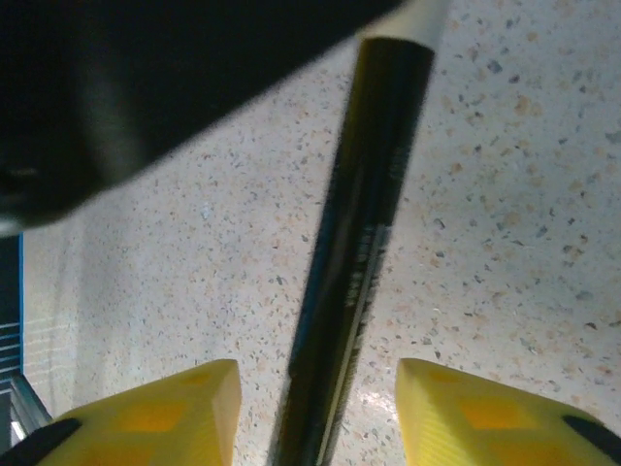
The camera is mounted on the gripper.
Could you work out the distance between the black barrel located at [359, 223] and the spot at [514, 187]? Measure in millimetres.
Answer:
Straight line: 70 mm.
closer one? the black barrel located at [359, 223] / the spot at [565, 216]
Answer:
Pretty sure it's the black barrel located at [359, 223].
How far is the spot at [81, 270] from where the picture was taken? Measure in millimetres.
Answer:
Somewhere near 378 mm.
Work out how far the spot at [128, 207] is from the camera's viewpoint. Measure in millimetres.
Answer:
The spot at [128, 207] sits about 299 mm away.
